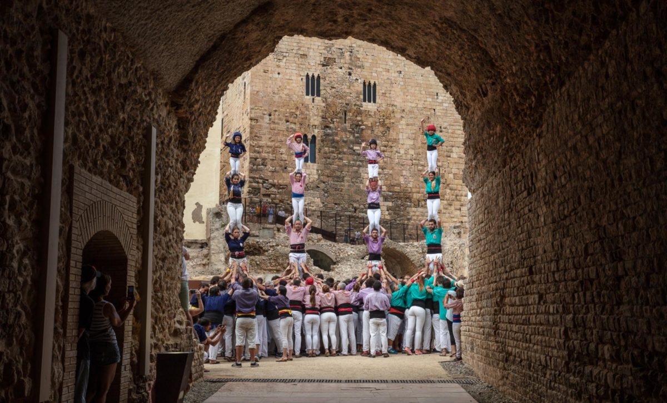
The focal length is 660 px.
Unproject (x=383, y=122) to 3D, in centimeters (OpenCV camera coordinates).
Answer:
(260, -414, 3441)

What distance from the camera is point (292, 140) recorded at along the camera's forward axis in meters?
19.8

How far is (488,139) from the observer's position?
9.41 meters

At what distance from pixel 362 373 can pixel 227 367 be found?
2.65 m

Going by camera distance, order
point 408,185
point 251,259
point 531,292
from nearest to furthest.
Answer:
point 531,292 < point 251,259 < point 408,185

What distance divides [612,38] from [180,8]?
4.37 metres

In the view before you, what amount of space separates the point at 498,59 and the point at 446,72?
7.59 ft

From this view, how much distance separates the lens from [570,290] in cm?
603

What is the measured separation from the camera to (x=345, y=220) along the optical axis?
3309cm

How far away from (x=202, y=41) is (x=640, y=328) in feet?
19.9

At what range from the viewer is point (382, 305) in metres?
13.5

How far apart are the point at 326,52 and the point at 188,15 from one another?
87.3 feet

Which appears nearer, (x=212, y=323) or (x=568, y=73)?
(x=568, y=73)

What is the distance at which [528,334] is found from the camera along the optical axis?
24.5ft

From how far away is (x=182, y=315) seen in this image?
9.05 meters

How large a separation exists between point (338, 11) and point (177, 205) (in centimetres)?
357

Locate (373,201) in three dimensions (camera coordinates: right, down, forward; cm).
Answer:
(119, 1, 1947)

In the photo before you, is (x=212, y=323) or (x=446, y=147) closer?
(x=212, y=323)

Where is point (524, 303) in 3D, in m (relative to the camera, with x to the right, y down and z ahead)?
(2.22, 1.18, 7.63)

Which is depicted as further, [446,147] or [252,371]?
[446,147]

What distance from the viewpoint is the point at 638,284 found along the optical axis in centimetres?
459

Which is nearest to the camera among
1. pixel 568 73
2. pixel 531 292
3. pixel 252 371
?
pixel 568 73

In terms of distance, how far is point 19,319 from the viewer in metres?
4.51
